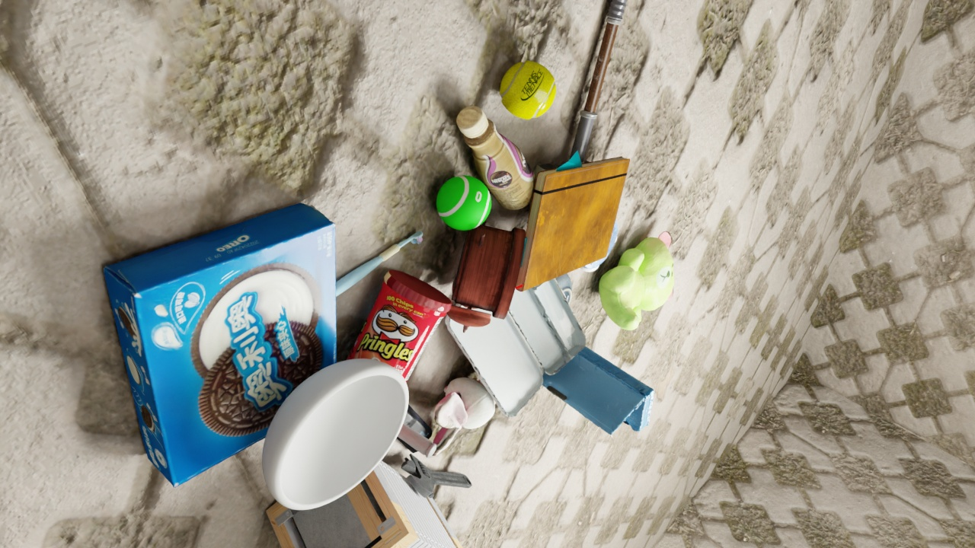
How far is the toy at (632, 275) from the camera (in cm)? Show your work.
Endpoints: (600, 301), (671, 239)
Actual size ≈ 17.5 cm
Apparent size = √((671 - 600)² + (301 - 239)²) = 94 px
Focal length ≈ 700 px
Distance = focal length · actual size / apparent size = 700 · 17.5 / 94 = 130.3 cm
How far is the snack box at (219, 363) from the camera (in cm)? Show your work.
Endpoints: (126, 374), (336, 304)
Actual size ≈ 21.6 cm
Apparent size = √((336 - 126)² + (374 - 304)²) = 221 px
Distance = focal length · actual size / apparent size = 700 · 21.6 / 221 = 68.4 cm
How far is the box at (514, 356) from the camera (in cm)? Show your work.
Endpoints: (447, 317), (512, 416)
Actual size ≈ 17.5 cm
Apparent size = √((512 - 447)² + (416 - 317)²) = 118 px
Distance = focal length · actual size / apparent size = 700 · 17.5 / 118 = 103.8 cm
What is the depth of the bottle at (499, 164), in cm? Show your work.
Endpoints: (460, 110), (528, 205)
Actual size ≈ 14.0 cm
Apparent size = √((528 - 460)² + (205 - 110)²) = 117 px
Distance = focal length · actual size / apparent size = 700 · 14.0 / 117 = 83.8 cm
